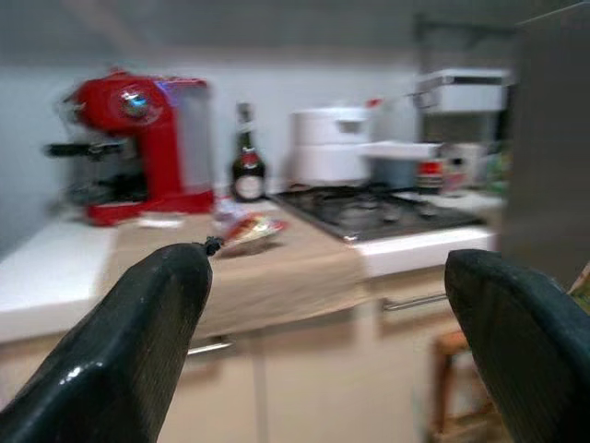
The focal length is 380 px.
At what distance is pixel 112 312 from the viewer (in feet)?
0.21

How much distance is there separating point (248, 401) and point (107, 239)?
34.8 cm

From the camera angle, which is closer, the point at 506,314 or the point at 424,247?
the point at 506,314

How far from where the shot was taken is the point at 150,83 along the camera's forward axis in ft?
2.23

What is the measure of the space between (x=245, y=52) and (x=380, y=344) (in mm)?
738

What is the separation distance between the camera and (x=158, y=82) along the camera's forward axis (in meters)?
0.69

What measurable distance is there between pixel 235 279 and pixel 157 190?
0.37 meters

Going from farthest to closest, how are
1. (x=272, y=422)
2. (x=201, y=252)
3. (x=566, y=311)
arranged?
(x=272, y=422), (x=201, y=252), (x=566, y=311)

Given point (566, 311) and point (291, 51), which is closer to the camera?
point (566, 311)

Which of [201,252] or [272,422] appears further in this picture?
[272,422]

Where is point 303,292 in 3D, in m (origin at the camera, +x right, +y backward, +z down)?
(0.007, -0.476, 0.090)

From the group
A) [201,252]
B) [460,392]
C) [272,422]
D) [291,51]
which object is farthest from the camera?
[291,51]

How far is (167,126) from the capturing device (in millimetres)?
710

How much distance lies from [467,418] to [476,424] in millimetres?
15

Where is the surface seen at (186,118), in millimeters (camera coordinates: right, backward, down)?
(-218, -727, -201)

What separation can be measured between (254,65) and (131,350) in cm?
96.2

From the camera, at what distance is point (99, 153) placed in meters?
0.71

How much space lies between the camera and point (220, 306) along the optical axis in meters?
0.45

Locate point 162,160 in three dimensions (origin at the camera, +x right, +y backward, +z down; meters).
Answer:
(-0.264, -0.723, -0.120)

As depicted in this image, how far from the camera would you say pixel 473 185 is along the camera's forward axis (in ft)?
3.23

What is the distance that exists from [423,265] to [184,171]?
484mm

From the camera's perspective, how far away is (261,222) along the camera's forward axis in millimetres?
517

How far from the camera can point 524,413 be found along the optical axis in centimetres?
7.0
